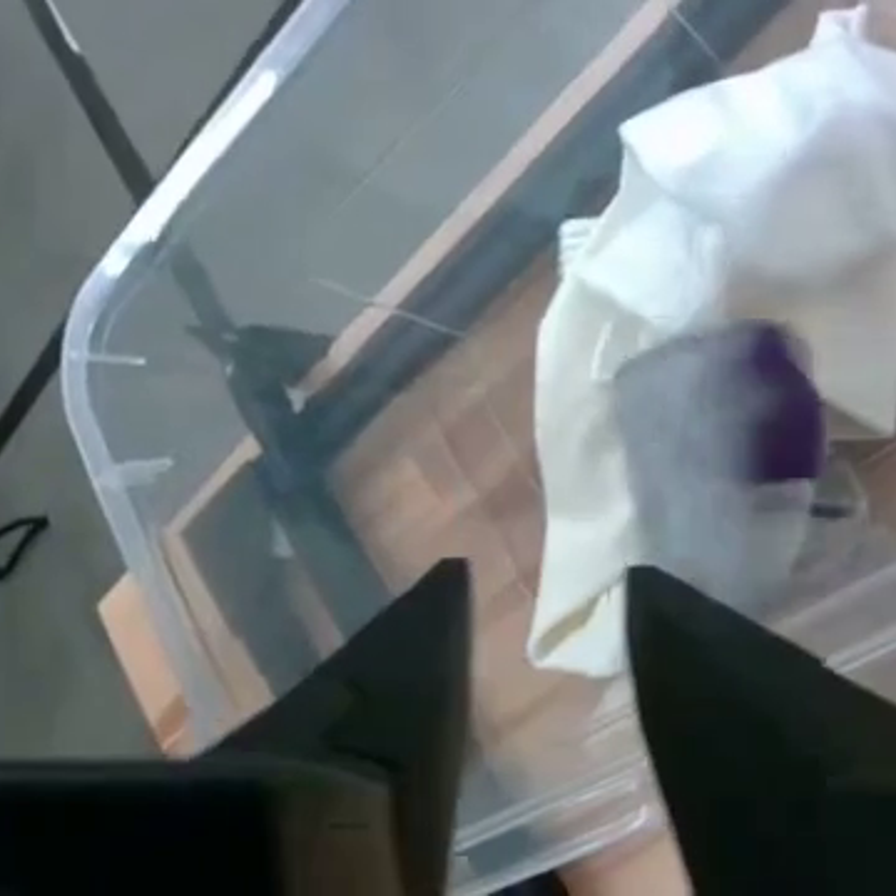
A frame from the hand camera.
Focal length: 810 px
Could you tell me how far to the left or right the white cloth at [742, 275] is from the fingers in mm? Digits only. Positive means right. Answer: +63
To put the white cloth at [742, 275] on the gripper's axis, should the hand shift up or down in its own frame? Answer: up
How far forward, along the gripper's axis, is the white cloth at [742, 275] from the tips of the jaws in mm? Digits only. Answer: 127
